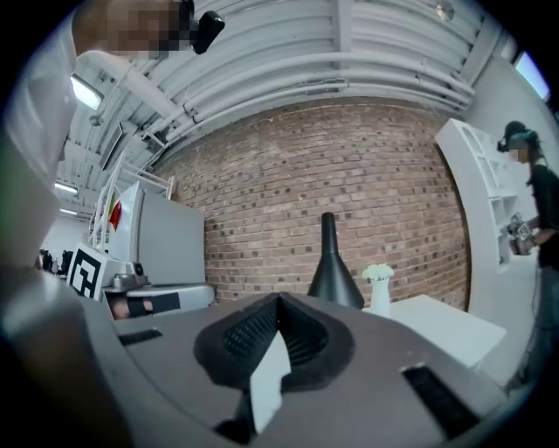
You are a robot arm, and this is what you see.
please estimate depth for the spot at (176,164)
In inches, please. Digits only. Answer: 52.0
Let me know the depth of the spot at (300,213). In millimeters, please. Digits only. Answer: 851
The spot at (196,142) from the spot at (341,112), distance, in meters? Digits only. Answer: 1.614
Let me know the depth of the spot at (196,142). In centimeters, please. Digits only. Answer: 129.0
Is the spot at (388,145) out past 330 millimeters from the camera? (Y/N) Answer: Y
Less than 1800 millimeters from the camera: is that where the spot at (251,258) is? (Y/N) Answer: Y
